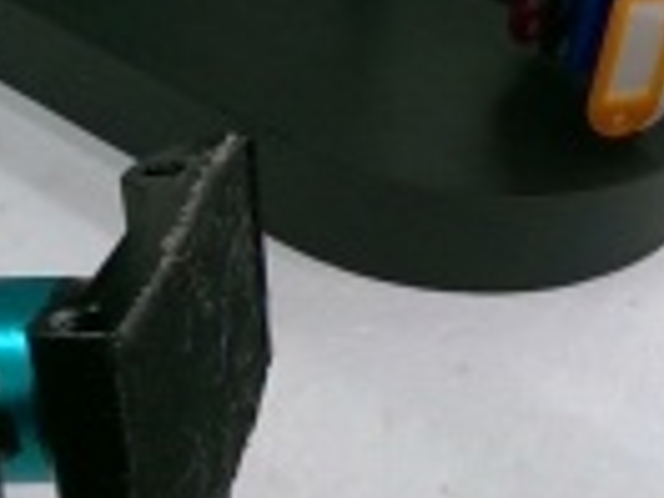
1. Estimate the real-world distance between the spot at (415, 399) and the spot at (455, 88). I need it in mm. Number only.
115
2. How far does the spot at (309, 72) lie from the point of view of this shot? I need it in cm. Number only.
31.1
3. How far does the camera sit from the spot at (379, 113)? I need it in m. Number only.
0.298
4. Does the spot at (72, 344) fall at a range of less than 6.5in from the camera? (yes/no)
yes
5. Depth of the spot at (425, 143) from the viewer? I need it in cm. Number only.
28.9
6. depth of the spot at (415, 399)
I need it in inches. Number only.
8.9
